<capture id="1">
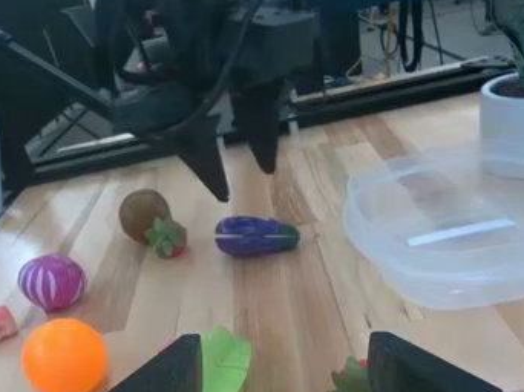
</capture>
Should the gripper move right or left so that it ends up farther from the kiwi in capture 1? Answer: Right
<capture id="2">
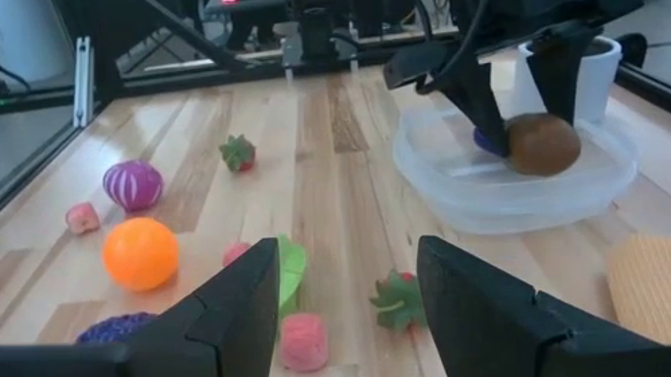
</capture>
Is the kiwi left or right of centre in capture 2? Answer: Right
